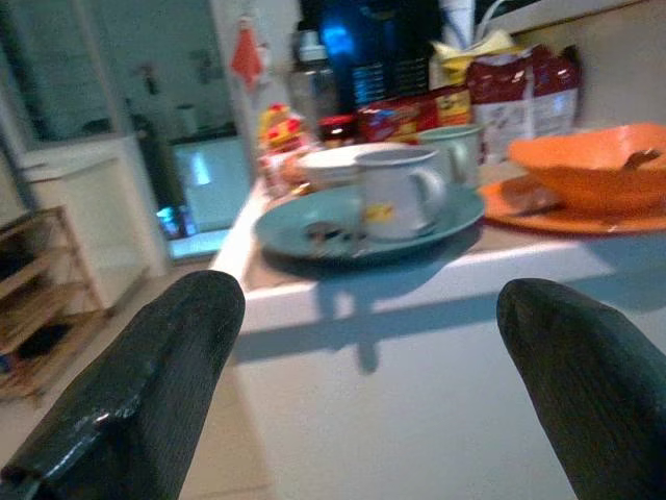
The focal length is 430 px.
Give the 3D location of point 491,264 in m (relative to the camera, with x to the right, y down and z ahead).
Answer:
(0.131, 0.012, 0.363)

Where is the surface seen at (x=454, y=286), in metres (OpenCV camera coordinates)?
(0.100, 0.031, 0.367)

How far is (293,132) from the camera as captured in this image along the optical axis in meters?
0.66

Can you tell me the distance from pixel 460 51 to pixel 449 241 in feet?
1.87

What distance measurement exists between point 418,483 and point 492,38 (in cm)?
77.3

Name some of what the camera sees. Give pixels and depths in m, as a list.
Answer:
- white counter [437, 311]: 0.391 m
- pale grey mug [401, 194]: 0.385 m
- teal plate [313, 224]: 0.469 m

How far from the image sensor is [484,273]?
0.36 m

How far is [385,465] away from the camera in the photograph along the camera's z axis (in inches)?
18.38

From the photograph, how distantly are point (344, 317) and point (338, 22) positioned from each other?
64.4 centimetres

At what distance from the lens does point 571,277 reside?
37.3 cm

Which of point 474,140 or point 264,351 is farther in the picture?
point 474,140

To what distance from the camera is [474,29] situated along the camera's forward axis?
0.85m

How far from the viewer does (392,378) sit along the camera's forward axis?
0.42 m

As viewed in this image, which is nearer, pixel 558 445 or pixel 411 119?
pixel 558 445

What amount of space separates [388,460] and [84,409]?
46.6cm

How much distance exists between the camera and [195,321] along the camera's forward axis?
0.250 ft

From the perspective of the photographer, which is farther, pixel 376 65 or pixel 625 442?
pixel 376 65

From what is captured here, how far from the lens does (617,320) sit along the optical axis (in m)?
0.07
